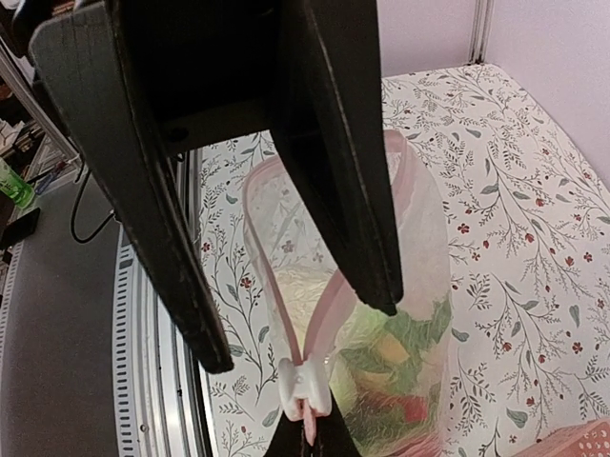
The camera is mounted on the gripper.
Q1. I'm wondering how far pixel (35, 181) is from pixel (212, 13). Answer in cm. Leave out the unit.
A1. 98.5

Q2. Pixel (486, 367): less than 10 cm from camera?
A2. no

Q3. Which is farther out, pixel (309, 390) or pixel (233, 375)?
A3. pixel (233, 375)

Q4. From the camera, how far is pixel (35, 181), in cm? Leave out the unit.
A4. 69.8

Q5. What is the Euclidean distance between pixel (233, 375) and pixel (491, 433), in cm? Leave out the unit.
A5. 31.7

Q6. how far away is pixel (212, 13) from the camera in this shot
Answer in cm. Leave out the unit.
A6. 6.5

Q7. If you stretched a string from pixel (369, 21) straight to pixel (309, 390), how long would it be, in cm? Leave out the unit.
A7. 9.5

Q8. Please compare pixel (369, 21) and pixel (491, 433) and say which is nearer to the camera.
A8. pixel (369, 21)

